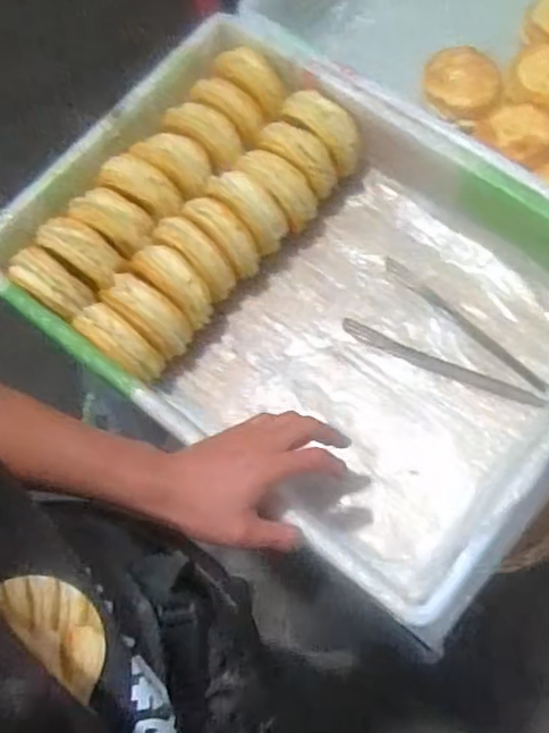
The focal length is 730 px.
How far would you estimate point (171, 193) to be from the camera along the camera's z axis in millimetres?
831

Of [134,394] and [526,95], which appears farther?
[526,95]

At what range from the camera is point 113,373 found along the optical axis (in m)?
0.72

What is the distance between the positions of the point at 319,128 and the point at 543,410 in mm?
399

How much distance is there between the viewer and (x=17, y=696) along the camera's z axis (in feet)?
1.01

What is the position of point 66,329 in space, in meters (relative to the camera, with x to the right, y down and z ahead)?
(-0.200, -0.036, 0.743)

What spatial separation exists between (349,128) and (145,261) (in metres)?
0.27

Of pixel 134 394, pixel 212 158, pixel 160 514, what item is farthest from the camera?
pixel 212 158

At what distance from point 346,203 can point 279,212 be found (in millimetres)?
117

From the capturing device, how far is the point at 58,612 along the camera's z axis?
387 mm

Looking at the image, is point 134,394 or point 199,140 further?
point 199,140

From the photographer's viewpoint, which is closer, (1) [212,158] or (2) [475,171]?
(2) [475,171]

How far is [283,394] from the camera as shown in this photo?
80.8 cm

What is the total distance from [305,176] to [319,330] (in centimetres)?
17.0

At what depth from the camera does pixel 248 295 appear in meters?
0.86

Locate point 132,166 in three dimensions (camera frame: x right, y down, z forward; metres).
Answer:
(-0.154, -0.222, 0.838)

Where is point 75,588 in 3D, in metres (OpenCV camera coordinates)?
(-0.103, 0.117, 0.394)

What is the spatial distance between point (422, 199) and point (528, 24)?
31.4cm

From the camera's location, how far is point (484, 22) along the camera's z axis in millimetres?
1046

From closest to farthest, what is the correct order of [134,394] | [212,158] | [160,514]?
[160,514]
[134,394]
[212,158]

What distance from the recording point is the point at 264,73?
2.846 feet

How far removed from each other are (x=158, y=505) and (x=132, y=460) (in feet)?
0.14

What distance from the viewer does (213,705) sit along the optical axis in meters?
0.49
